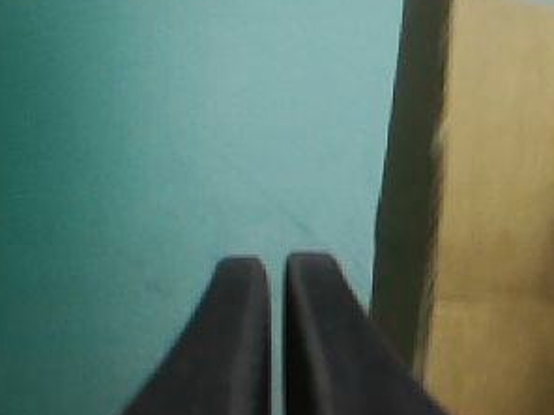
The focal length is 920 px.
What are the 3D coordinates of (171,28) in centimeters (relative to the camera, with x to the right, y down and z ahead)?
(-7.6, -12.8, 65.6)

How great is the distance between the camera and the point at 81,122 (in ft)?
1.929

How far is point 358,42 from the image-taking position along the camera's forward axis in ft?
2.172

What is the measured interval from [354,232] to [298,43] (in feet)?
0.569

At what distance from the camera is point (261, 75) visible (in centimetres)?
63.0

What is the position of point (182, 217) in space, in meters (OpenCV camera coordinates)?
(-0.055, 0.006, 0.544)

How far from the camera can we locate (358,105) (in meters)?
0.617

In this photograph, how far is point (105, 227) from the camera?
535 millimetres

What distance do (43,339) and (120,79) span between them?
20.2 cm

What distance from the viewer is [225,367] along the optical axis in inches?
3.57

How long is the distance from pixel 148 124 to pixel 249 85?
3.05 inches

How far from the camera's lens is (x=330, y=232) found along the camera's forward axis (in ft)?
1.785

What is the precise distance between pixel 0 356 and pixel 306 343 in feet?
1.346

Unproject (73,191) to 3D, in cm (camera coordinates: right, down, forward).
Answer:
(-12.0, -1.0, 55.1)

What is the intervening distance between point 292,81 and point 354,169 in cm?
8.9

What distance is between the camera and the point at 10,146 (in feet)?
1.870

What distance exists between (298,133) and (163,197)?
10.1cm

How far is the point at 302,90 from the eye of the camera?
0.623 m
